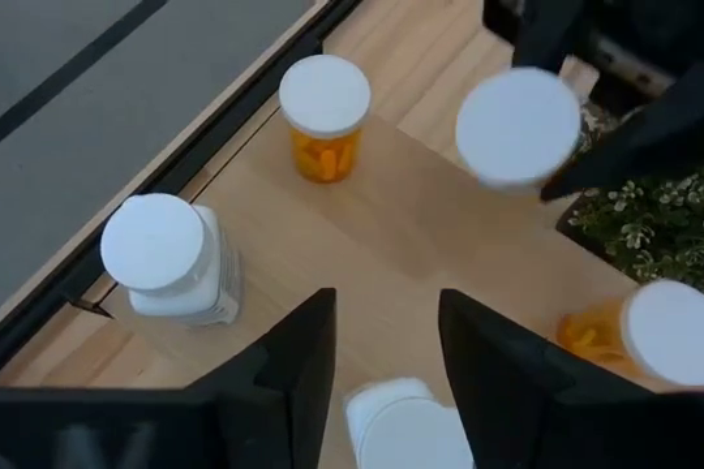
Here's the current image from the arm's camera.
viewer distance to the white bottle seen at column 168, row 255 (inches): 6.3
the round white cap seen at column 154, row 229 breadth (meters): 0.038
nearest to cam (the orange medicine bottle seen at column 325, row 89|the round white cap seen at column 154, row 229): round white cap
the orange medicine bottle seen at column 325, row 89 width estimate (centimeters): 3.8
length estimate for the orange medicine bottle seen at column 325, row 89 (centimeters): 7.2
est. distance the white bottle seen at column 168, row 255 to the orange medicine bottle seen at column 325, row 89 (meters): 0.109
